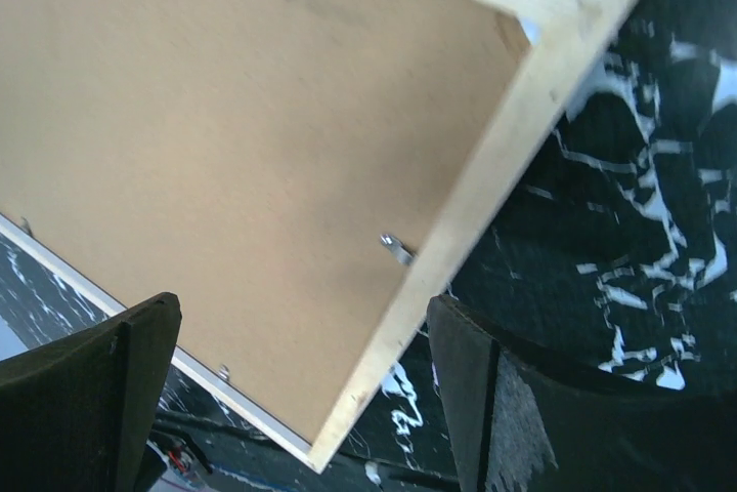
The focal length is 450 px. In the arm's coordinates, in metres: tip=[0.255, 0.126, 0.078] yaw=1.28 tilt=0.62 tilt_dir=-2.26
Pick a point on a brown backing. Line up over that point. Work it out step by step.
Brown backing: pixel (207, 138)
Spot straight below the gripper: (385, 216)
Gap right in the picture ~ -0.100 m
Gap up in the picture ~ 0.014 m
Picture right, in the arm's axes = (cos(yaw), sin(yaw)) = (cos(1.28), sin(1.28)) = (0.287, 0.958)
Picture up, in the arm's axes = (-sin(yaw), cos(yaw)) = (-0.958, 0.287)
Move = gap right * picture right + gap up * picture up = -0.100 * (0.287, 0.958) + 0.014 * (-0.958, 0.287) = (-0.042, -0.092) m
New position = tip + move = (0.255, 0.126) + (-0.042, -0.092) = (0.213, 0.034) m
Length of the move = sqrt((-0.042)**2 + (-0.092)**2) = 0.101 m
Already lined up (within 0.02 m)? 0.101 >= 0.02, so no
